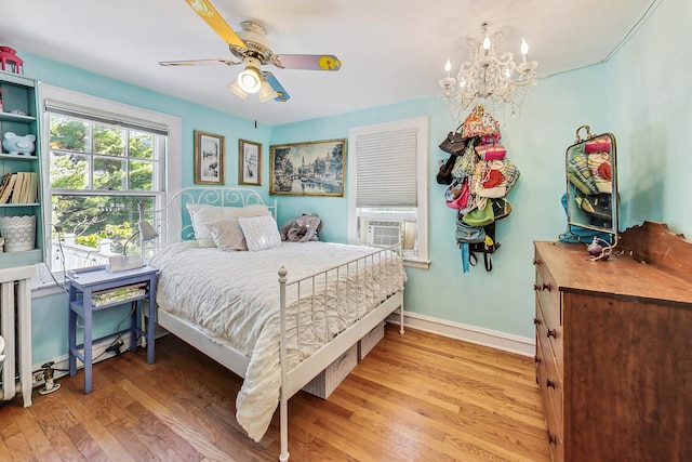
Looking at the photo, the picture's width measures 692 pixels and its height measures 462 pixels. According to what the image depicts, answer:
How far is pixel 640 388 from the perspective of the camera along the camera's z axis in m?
0.85

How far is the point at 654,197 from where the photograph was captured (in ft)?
4.83

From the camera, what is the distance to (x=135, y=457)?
147cm

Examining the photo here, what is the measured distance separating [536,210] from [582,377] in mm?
1860

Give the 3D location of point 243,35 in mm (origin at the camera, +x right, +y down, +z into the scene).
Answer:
(-578, -1106, 1595)

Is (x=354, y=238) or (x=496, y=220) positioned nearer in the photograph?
(x=496, y=220)

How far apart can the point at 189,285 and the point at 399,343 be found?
1893mm

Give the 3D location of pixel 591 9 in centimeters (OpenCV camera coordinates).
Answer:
(136, -122, 156)

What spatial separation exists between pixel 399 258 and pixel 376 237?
0.54 metres

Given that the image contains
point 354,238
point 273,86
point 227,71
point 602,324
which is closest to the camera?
point 602,324

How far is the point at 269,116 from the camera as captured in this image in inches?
138

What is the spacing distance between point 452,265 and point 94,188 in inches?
131

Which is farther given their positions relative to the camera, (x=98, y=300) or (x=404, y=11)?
(x=98, y=300)

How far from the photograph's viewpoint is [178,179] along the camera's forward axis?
298cm

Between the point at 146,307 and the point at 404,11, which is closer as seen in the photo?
the point at 404,11

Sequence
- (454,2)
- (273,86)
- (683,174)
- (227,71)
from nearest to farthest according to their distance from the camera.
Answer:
(683,174) → (454,2) → (273,86) → (227,71)

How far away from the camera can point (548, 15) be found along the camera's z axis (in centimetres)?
160

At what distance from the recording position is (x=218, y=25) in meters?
1.35

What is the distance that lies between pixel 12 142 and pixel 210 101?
1.59 m

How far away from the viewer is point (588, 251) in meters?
1.32

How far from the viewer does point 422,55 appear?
2.03 m

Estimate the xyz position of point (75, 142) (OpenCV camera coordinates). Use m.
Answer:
(-2.25, -0.74, 2.34)

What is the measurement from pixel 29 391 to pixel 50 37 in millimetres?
2310
